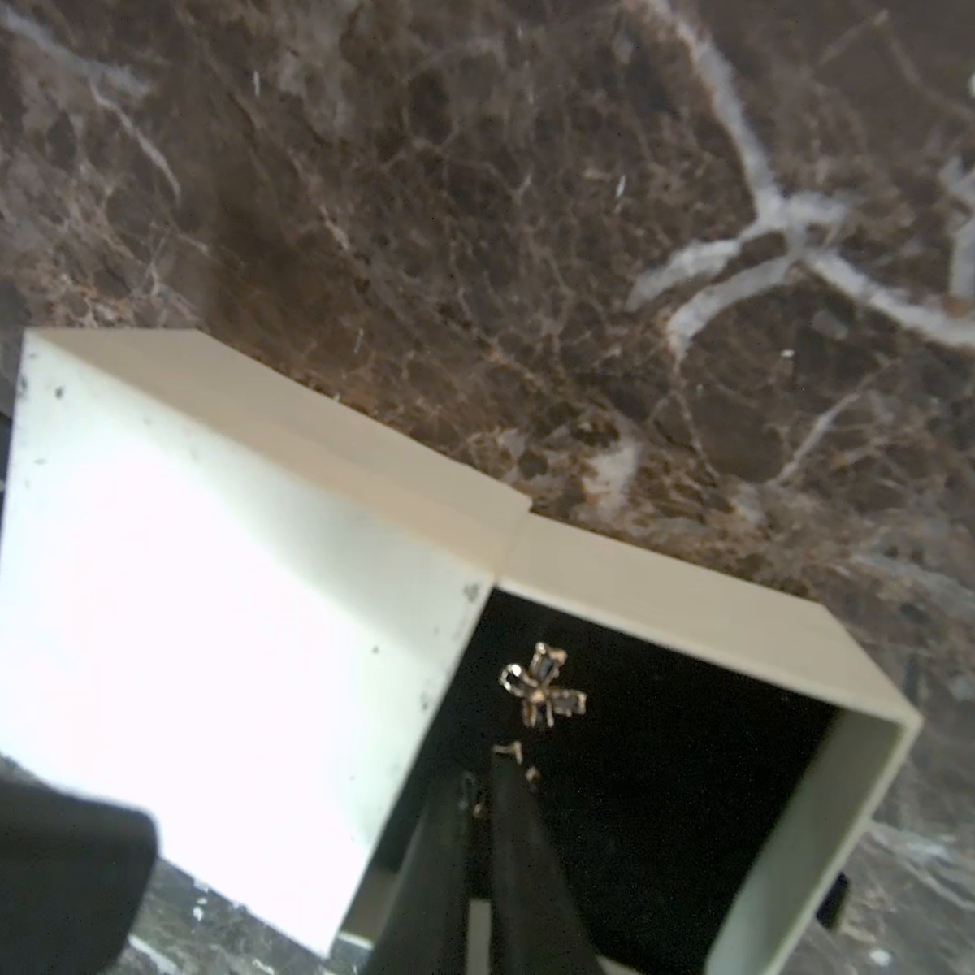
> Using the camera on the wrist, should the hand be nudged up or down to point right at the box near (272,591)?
up
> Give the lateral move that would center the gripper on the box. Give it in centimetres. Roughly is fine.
left 3
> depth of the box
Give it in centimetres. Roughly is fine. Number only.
8
